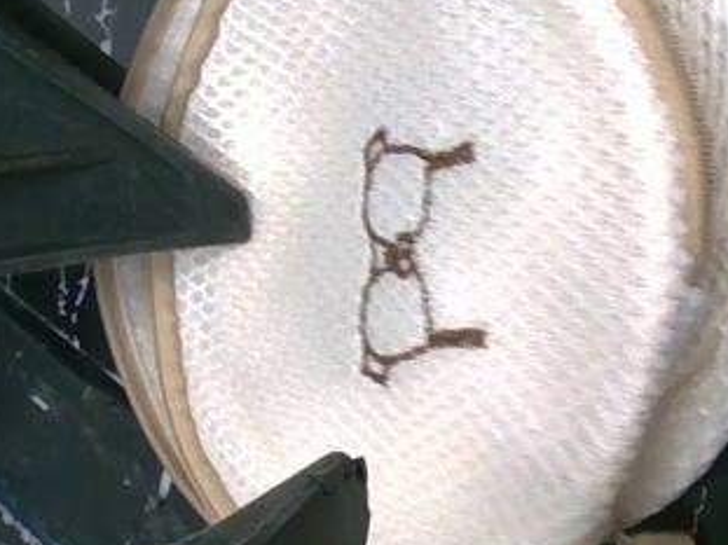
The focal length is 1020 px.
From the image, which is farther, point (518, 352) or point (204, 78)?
point (204, 78)

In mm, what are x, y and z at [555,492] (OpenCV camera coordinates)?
(36, 42, 187)

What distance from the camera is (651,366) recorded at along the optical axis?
0.568 feet

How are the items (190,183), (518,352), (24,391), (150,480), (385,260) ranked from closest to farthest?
(518,352)
(385,260)
(190,183)
(150,480)
(24,391)

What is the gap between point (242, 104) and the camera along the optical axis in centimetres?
25.2

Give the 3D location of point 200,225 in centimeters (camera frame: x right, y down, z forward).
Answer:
(-3.7, -1.0, 25.6)

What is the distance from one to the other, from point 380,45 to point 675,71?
0.229 feet

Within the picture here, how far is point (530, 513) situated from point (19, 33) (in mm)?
149

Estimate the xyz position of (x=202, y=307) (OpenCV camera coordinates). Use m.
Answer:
(-0.038, 0.009, 0.265)

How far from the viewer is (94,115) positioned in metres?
0.251

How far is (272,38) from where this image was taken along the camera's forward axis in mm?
244

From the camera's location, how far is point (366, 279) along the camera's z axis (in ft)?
0.741

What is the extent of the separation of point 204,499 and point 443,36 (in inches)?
5.04

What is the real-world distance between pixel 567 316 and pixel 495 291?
18 mm

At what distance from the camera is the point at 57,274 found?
374mm

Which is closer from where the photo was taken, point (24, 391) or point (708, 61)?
point (708, 61)

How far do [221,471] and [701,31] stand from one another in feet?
0.501

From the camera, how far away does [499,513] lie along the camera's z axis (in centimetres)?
19.7

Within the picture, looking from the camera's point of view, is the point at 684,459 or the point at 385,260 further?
the point at 385,260

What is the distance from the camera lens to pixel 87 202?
0.840 feet

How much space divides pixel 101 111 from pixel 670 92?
133mm

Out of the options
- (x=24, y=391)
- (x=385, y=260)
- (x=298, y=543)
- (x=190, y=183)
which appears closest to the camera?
(x=298, y=543)

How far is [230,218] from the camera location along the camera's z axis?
0.835ft
